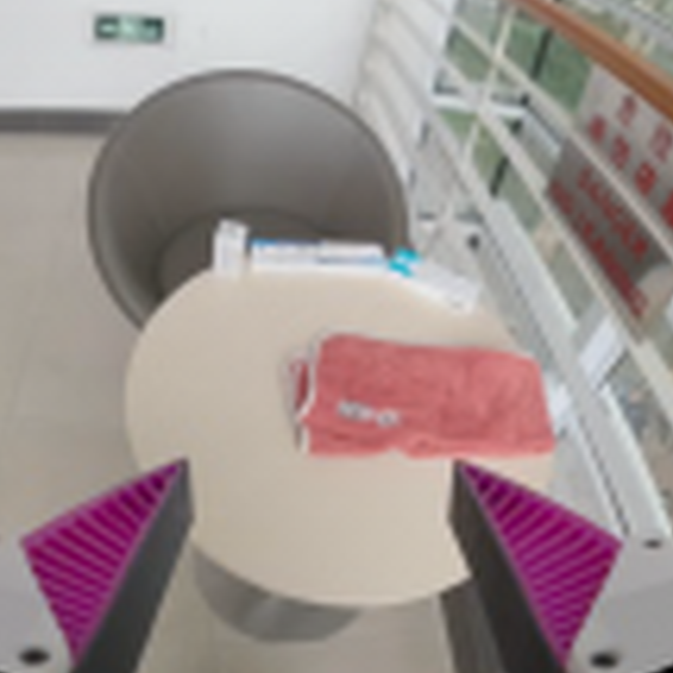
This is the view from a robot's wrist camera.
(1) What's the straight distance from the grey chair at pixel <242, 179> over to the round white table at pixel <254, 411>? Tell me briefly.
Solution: Around 92.3 centimetres.
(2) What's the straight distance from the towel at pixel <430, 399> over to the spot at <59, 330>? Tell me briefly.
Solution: Around 139.8 centimetres.
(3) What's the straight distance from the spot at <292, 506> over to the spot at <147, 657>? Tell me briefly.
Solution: Around 88.5 centimetres.
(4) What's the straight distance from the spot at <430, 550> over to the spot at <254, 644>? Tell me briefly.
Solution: Around 85.0 centimetres.
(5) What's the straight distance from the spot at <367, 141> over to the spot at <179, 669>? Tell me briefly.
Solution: Around 144.9 centimetres.
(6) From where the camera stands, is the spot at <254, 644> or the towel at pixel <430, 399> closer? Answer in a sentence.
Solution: The towel at pixel <430, 399> is closest.
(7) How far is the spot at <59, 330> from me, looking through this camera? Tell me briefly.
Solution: About 167.1 centimetres from the camera.
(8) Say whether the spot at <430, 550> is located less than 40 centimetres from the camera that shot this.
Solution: no
